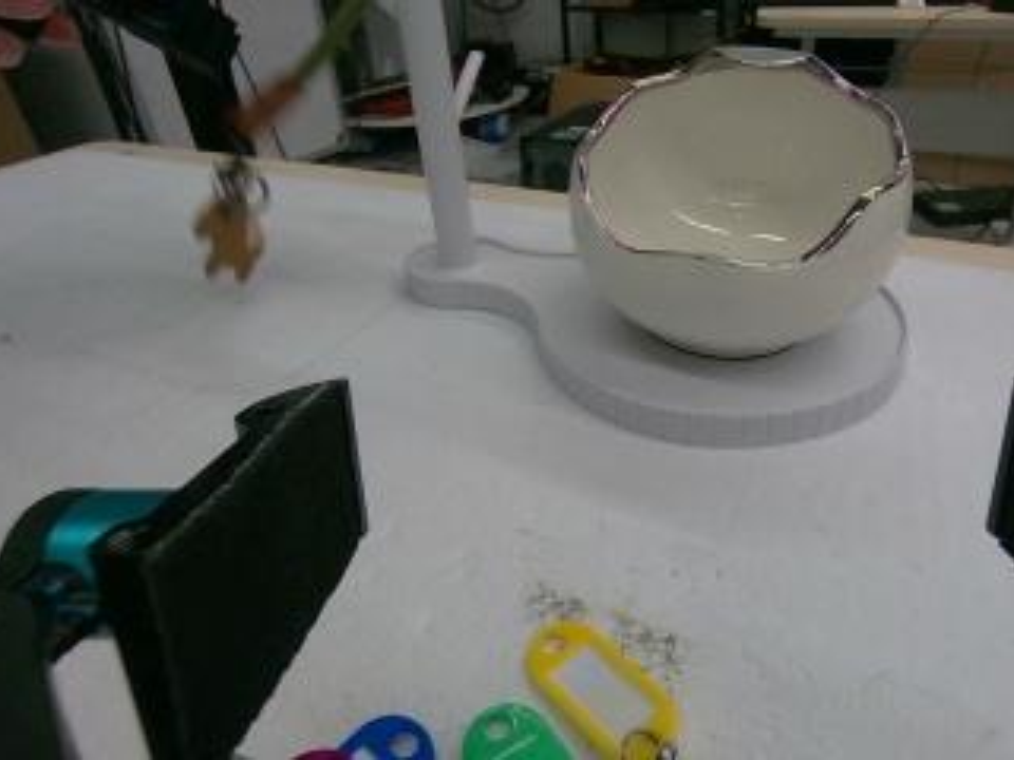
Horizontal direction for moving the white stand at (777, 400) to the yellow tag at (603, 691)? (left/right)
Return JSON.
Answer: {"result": "left"}
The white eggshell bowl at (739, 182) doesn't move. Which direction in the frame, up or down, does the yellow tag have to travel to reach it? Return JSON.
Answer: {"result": "up"}
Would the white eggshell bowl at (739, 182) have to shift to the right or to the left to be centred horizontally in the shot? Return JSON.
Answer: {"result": "left"}
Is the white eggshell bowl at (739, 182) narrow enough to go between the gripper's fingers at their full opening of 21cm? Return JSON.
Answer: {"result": true}
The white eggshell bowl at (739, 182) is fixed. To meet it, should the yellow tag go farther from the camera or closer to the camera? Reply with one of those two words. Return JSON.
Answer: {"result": "farther"}
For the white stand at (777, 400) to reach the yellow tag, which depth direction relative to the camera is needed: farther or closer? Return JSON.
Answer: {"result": "closer"}
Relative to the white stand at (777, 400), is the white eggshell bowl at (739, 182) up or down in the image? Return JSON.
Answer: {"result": "up"}
